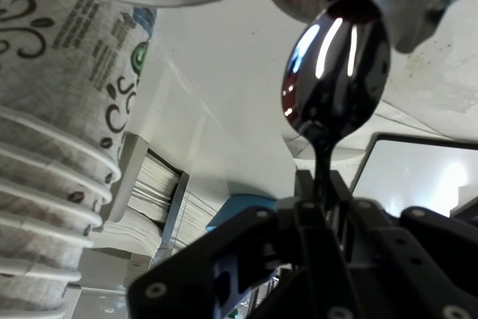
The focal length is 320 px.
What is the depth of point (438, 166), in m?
0.321
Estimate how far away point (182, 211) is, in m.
0.613
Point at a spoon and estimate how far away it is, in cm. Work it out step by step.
Position in the image: (336, 73)
Edge pixels: (285, 74), (371, 116)
Span in the image = sqrt((371 - 285)**2 + (116 - 74)**2) = 96 px
True span ~ 4.3 cm
Distance = focal length * true span / span in the image = 320 * 4.3 / 96 = 14.3 cm
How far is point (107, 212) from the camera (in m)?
0.374
